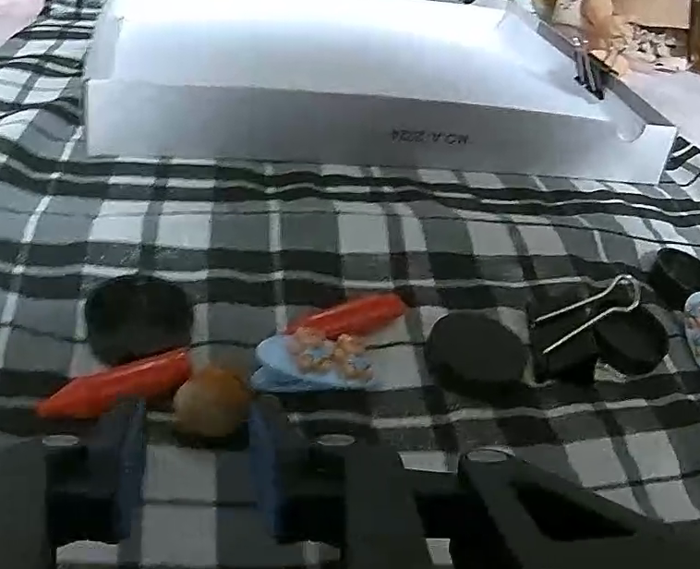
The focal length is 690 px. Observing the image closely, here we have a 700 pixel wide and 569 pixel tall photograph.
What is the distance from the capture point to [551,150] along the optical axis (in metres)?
0.33

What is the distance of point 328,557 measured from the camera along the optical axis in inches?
6.29

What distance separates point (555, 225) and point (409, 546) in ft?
0.77

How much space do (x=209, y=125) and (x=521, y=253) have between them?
14.0 centimetres

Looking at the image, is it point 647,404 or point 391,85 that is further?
point 391,85

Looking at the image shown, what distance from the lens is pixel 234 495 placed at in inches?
6.61

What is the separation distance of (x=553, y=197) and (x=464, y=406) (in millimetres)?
153

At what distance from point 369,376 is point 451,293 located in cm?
5.9

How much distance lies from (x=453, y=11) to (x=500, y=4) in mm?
43

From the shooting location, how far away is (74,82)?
342 mm

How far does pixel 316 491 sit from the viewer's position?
0.322 feet

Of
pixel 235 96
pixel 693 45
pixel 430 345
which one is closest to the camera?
pixel 430 345

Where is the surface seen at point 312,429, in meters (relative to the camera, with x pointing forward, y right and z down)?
(0.192, -0.010, 0.041)

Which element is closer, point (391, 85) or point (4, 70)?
point (4, 70)

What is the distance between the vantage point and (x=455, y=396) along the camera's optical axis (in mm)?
212

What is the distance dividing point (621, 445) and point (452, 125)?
16.5cm

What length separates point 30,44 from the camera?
380mm

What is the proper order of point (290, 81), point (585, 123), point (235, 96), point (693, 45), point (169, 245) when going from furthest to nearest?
1. point (693, 45)
2. point (290, 81)
3. point (585, 123)
4. point (235, 96)
5. point (169, 245)

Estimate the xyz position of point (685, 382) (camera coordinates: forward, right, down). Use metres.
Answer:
(0.233, 0.127, 0.037)

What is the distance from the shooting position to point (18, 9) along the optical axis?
0.44m

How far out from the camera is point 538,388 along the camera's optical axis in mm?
220

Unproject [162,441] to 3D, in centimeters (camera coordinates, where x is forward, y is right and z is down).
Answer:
(17.5, -4.8, 4.2)

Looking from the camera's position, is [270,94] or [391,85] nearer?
[270,94]
